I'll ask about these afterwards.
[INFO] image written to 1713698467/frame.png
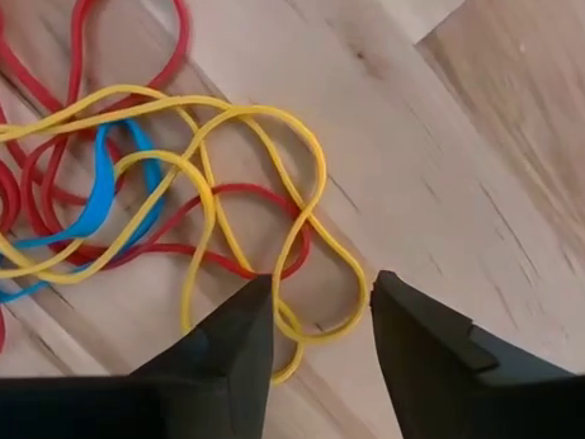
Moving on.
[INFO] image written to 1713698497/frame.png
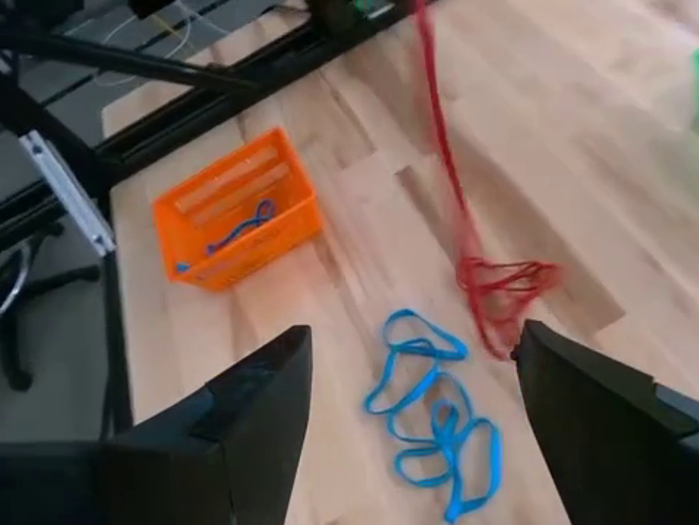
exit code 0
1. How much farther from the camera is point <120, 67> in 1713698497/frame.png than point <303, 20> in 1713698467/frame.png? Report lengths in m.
0.423
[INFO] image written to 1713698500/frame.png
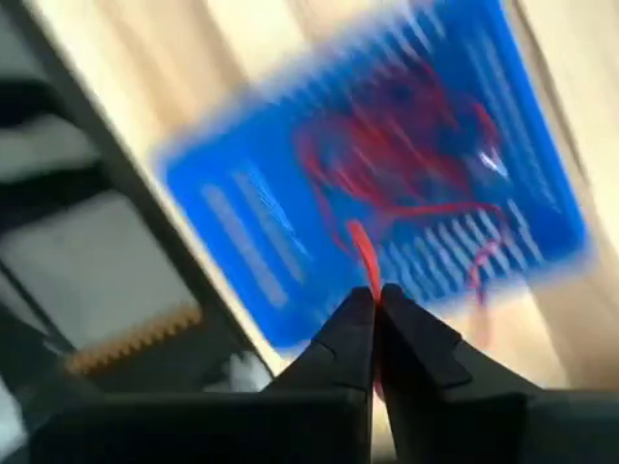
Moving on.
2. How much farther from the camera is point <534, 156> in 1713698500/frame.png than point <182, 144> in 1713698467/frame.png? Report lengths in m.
0.042
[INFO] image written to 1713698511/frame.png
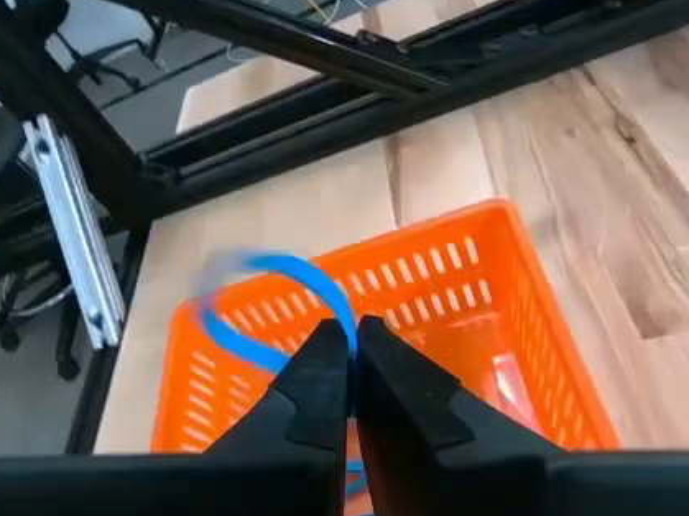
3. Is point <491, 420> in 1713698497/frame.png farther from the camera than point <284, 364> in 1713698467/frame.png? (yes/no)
Yes.
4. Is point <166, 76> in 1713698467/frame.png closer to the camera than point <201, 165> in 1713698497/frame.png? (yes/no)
Yes.
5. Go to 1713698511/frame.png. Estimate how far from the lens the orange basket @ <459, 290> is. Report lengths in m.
0.231
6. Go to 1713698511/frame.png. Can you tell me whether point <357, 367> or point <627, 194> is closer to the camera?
point <357, 367>
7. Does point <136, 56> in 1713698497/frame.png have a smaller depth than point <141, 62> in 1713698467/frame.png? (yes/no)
No.
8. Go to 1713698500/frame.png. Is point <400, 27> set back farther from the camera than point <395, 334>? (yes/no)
Yes.
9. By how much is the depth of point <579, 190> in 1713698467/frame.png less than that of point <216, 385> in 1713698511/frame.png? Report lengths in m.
0.129
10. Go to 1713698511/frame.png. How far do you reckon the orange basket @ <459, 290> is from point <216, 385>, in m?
0.115
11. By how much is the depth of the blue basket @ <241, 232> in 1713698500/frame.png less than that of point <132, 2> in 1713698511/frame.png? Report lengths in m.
0.058
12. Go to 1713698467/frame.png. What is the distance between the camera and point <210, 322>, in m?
0.076
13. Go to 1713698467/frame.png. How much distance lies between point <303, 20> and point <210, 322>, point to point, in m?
0.075
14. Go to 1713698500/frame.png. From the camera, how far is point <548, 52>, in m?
0.180
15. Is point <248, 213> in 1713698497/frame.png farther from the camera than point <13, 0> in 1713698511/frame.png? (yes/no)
Yes.
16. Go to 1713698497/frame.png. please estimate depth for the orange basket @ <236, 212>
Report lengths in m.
0.509
